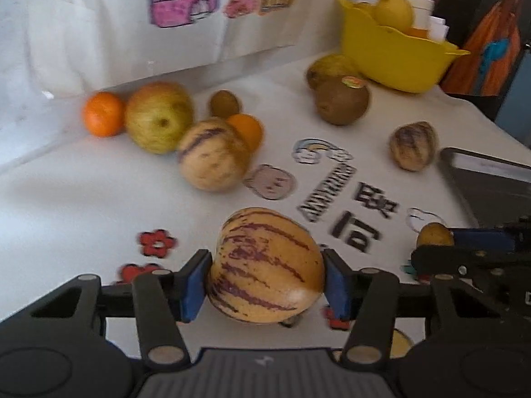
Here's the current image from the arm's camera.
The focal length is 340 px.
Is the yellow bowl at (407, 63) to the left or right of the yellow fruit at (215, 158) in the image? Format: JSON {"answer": "right"}
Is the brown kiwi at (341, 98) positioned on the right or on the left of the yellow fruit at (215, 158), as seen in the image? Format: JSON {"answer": "right"}
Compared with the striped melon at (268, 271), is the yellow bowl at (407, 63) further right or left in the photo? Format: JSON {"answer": "right"}
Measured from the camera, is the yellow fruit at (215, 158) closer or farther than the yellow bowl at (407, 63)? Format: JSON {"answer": "closer"}
